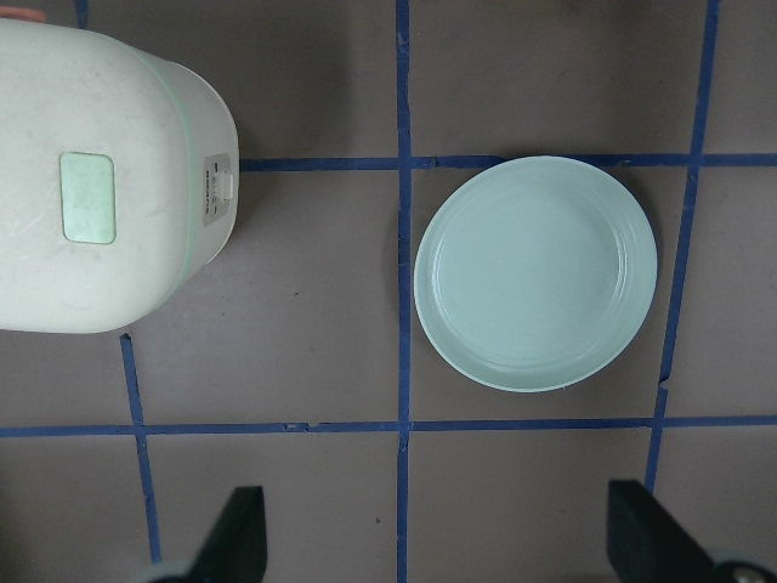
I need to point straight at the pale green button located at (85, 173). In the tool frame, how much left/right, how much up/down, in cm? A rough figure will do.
16 to the left; 11 up
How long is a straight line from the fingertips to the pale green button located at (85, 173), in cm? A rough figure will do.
23
